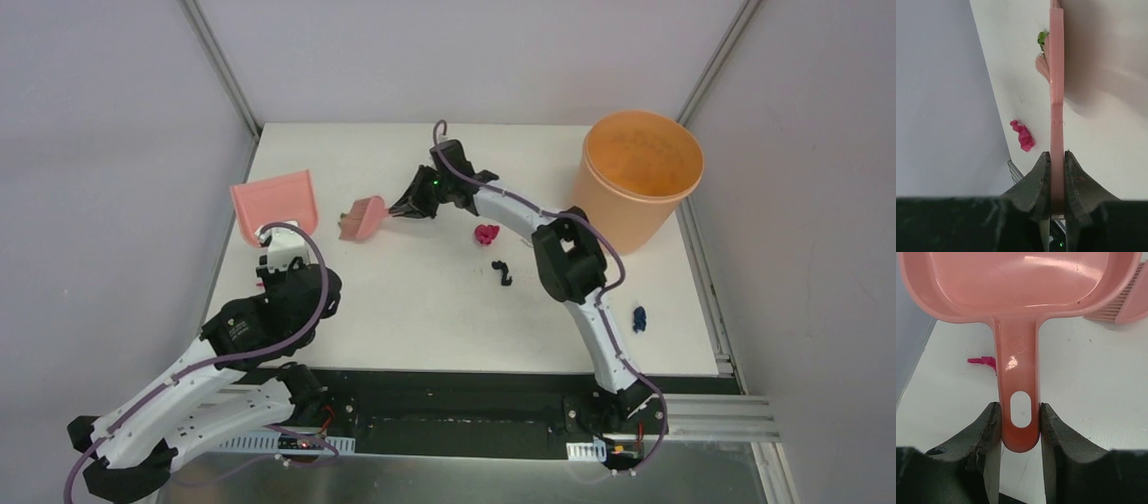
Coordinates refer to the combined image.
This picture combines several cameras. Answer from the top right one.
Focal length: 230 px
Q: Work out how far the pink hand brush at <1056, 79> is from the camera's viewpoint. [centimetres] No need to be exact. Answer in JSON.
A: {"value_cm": 13}
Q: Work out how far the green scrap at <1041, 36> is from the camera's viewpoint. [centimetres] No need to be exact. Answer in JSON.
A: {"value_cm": 26}
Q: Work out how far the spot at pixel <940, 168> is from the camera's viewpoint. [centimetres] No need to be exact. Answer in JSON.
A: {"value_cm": 64}
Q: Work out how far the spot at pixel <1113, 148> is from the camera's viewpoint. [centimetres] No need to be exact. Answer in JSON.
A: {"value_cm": 22}
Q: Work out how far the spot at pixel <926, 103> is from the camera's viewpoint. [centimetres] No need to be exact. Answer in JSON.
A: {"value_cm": 55}
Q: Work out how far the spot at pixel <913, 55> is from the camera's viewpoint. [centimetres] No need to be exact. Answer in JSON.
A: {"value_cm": 50}
